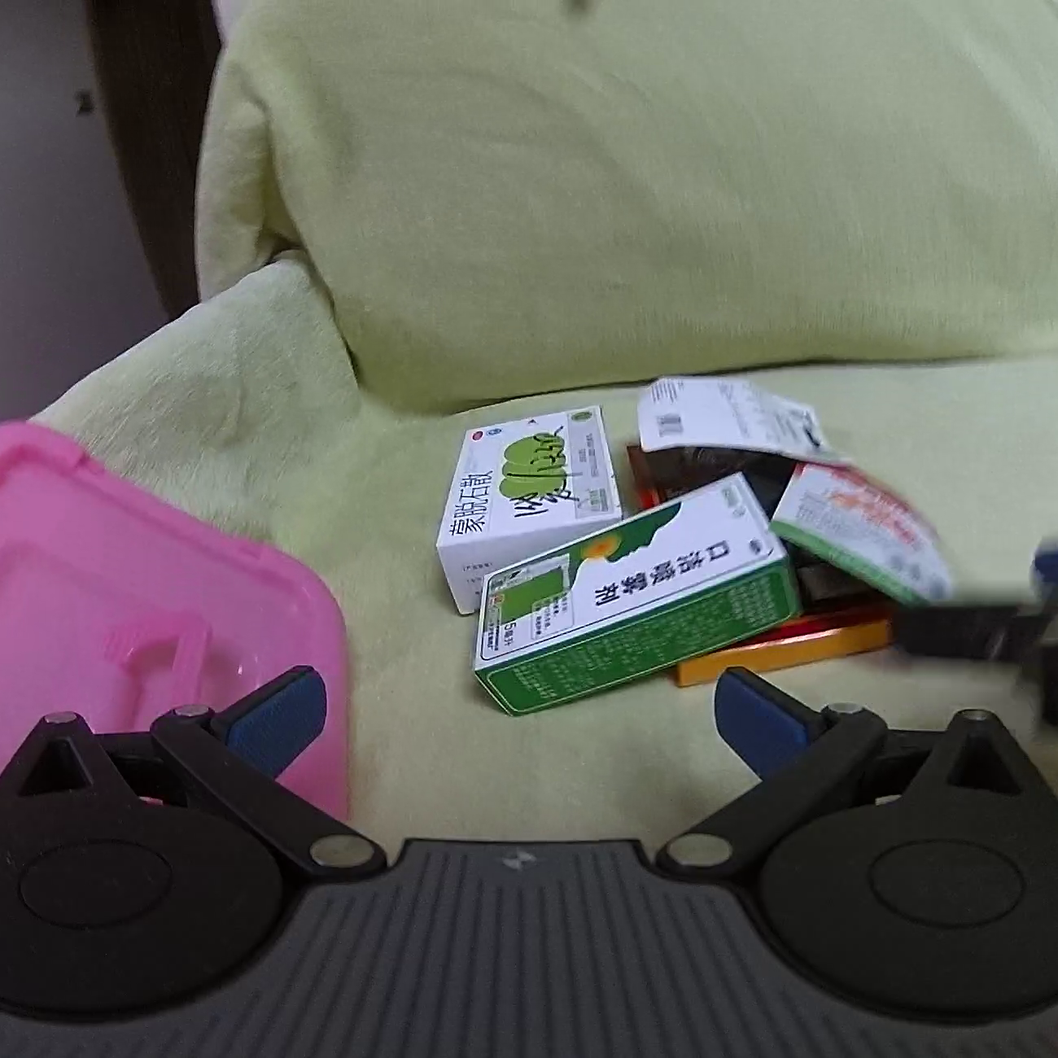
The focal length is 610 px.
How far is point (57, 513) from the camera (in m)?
0.173
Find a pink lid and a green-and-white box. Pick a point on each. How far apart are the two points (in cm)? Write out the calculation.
Pink lid: at (39, 585), depth ≈ 15.4 cm
Green-and-white box: at (694, 574), depth ≈ 19.1 cm
Gap in the image plane ≈ 21.4 cm
Depth gap = 19.1 − 15.4 = 3.7 cm
Total distance = √(gap in the image plane² + depth gap²) = √(21.4² + 3.7²) = 21.7 cm
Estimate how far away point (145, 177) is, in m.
1.529
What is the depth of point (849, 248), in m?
0.363
